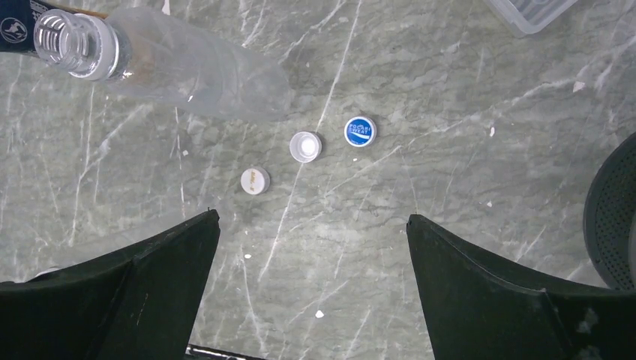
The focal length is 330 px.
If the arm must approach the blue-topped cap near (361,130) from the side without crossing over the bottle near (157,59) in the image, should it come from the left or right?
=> right
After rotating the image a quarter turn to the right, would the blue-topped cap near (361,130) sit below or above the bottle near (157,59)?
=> below
